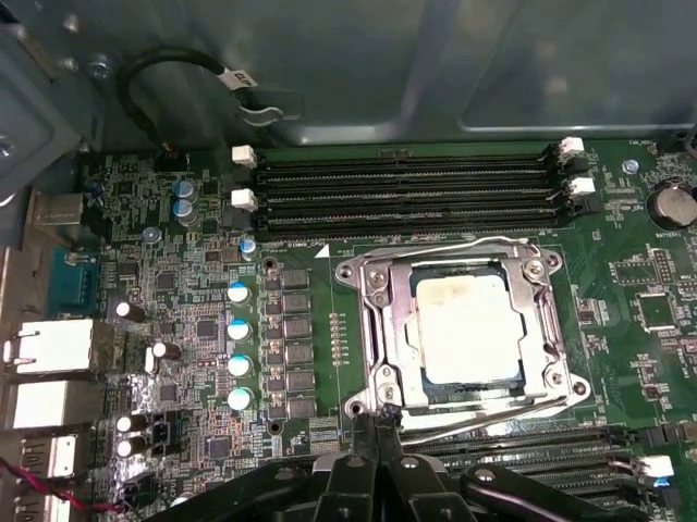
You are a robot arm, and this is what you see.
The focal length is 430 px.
<question>What is the distance between the camera and pixel (x=121, y=40)?</question>
<answer>5.5 in</answer>
<question>How long would a straight line from pixel (x=462, y=25) to the socket at (x=457, y=325) be?</question>
<answer>4.4 in</answer>
<question>What depth does the camera see the socket at (x=457, y=325) at?</question>
<answer>7.0 in</answer>
<question>Pixel (x=683, y=381) — depth?</question>
<answer>7.4 in</answer>
<question>Can you tell me whether pixel (x=503, y=213) or pixel (x=462, y=25) is closer to the camera?</question>
<answer>pixel (x=462, y=25)</answer>
<question>From the camera, how far is pixel (x=373, y=282)?</question>
<answer>7.2 in</answer>
